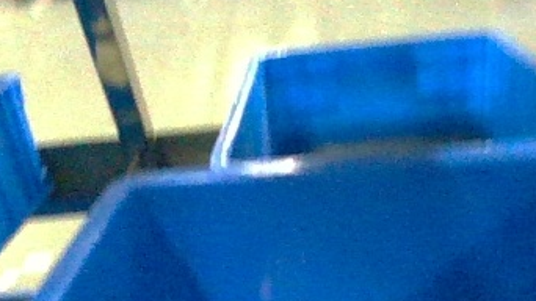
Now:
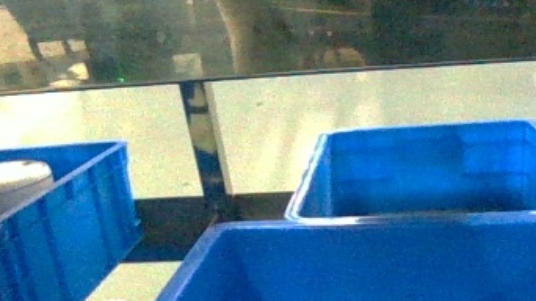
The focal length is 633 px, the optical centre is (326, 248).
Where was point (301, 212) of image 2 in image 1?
[232, 154]
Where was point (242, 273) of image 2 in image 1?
[159, 238]
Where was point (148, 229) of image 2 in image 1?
[59, 179]
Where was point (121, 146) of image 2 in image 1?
[12, 82]
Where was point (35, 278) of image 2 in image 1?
out of view
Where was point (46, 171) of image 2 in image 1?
out of view
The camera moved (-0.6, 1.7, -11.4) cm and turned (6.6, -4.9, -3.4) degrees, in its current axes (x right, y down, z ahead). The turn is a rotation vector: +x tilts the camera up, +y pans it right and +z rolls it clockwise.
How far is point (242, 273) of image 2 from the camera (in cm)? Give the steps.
Same point in image 1: (159, 238)
Lens distortion: small
Corrected for the turn = (159, 238) rotated by (-6.6, 4.9, 3.4) degrees = (214, 302)
Disparity in y = 302 - 273 = 29 px
Pixels from centre = 302 - 248 = 54 px
Depth = (focal length · move down - pixels from centre · move ahead) / disparity = (633 · 1.7 - 54 · (-11.4)) / 29 = (1076.1 - (-615.6)) / 29 = 1691.7 / 29 = 58.3 cm
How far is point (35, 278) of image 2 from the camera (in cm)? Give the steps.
Same point in image 1: out of view, so can't triangulate
Depth ≈ 73.2 cm
